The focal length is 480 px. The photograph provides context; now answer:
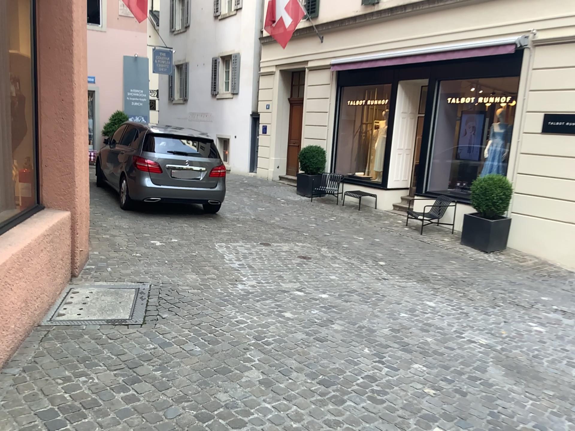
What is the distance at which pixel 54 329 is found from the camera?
3379 mm

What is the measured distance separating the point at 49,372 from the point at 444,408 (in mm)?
2320

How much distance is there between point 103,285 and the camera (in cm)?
442

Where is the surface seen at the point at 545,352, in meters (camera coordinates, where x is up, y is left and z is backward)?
(-1.18, -2.27, -4.14)

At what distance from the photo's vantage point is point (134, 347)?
320 cm

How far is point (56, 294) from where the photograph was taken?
3957mm

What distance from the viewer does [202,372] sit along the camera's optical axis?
294 centimetres

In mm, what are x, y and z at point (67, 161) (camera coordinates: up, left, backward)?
(498, 1981, -4422)

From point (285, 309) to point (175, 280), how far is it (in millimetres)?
1187

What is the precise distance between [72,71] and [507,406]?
4.30 meters

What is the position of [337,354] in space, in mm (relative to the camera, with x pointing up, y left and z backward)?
(-992, -386, -3430)

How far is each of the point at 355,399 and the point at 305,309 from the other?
155cm

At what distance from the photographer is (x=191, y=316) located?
3.84 metres

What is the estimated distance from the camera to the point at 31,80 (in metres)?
4.25

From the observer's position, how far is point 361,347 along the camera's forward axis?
3627 mm

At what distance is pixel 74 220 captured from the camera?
4.57 m

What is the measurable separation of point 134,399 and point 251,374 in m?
0.72
